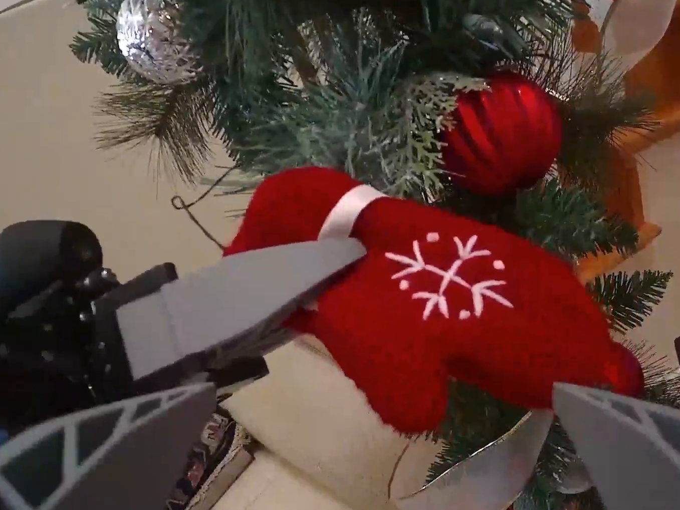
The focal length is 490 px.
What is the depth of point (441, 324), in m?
0.110
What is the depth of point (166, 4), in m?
0.310
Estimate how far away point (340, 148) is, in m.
0.237
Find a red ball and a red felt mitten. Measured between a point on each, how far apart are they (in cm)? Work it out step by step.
Red ball: pixel (501, 142), depth ≈ 27.1 cm
Red felt mitten: pixel (448, 297), depth ≈ 11.4 cm
Offset across the image ≈ 9.1 cm
Depth offset = 27.1 - 11.4 = 15.7 cm
Total distance = √(offset across the image² + depth offset²) = √(9.1² + 15.7²) = 18.1 cm
